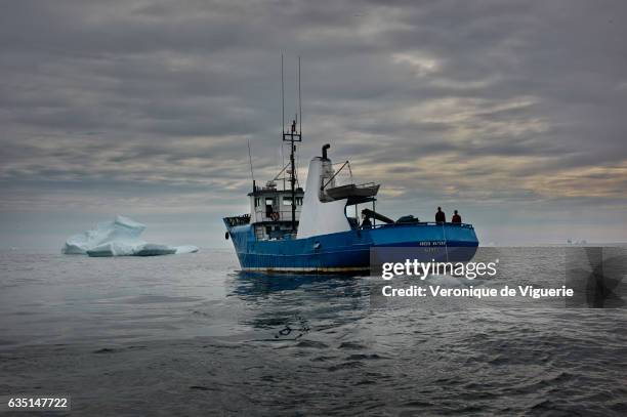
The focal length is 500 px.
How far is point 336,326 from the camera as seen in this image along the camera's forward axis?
15055 millimetres

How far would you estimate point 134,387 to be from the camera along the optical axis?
8.97 metres

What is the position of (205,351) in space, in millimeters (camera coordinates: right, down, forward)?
(-2626, 3485, 12039)

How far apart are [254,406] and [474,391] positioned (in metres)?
3.58

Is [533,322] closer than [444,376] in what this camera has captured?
No

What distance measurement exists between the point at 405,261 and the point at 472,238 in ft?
16.4

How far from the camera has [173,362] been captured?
432 inches

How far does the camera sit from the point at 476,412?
23.5 feet

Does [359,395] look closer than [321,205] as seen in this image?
Yes

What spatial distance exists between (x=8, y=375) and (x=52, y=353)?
7.50ft

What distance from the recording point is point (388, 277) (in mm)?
31891

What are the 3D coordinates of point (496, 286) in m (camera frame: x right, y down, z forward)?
(9.88, 4.21, 26.77)

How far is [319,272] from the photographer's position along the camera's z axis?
34.2m

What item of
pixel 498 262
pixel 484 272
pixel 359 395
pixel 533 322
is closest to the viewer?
pixel 359 395

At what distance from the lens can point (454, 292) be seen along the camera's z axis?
934 inches

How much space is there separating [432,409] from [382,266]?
84.5ft

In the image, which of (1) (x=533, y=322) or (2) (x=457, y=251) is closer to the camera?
(1) (x=533, y=322)

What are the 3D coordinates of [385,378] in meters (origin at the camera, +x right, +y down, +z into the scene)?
(1.32, 3.12, 9.08)

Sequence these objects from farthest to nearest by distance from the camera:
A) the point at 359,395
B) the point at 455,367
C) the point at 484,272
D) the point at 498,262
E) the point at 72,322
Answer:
the point at 498,262, the point at 484,272, the point at 72,322, the point at 455,367, the point at 359,395

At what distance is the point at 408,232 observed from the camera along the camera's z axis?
102 ft

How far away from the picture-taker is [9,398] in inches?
335

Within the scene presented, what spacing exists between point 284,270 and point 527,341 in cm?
2773

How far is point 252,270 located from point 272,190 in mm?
7634
